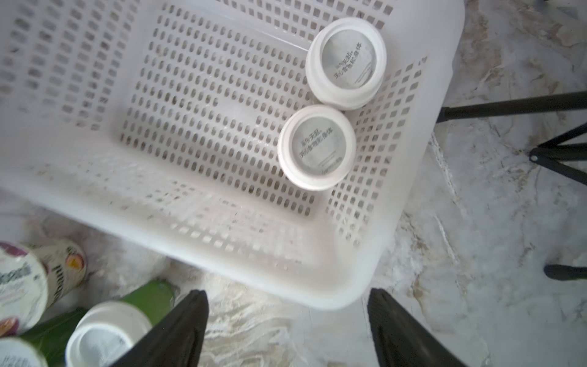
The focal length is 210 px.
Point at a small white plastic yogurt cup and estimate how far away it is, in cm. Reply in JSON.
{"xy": [316, 143], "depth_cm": 18.2}
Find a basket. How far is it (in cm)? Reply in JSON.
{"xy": [151, 96], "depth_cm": 25.3}
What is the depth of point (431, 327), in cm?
27.6
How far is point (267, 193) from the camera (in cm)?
26.2
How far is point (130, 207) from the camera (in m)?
0.160
